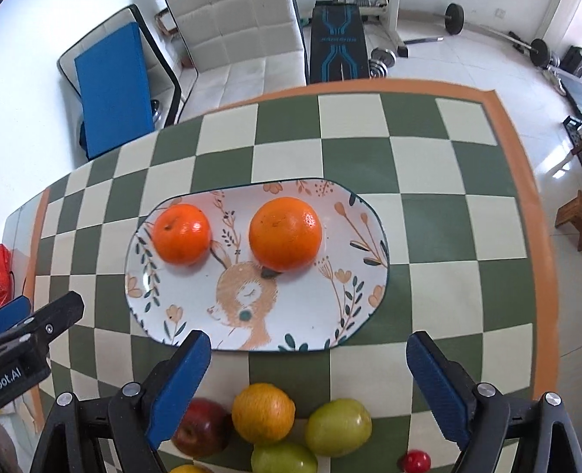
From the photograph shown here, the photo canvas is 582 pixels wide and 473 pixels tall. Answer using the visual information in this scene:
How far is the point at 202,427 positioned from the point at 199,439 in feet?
0.04

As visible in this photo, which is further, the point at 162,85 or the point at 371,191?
the point at 162,85

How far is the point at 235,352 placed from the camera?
9.58 inches

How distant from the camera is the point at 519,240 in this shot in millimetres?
220

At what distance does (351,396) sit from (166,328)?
7.75 inches

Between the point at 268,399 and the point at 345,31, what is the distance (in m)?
1.59

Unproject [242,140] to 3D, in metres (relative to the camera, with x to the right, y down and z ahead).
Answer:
(-0.061, -0.119, 0.313)

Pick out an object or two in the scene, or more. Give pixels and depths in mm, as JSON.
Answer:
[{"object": "red apple", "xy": [201, 427], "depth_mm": 181}, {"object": "orange-yellow citrus", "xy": [263, 412], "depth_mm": 177}, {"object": "floral plate", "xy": [300, 325], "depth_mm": 228}, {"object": "small red fruit", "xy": [415, 461], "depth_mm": 162}]

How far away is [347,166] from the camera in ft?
0.91

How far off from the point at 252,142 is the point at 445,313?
0.29 metres

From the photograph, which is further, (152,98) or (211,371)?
(152,98)

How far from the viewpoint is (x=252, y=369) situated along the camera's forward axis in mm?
236

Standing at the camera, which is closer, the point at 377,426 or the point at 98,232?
the point at 377,426

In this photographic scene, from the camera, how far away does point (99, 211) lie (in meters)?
0.33

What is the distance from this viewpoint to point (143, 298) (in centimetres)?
25.7

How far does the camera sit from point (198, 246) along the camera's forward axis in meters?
0.24

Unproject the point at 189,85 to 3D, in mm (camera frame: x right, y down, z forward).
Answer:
(-392, -581, 853)

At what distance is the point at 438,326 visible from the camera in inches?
8.52
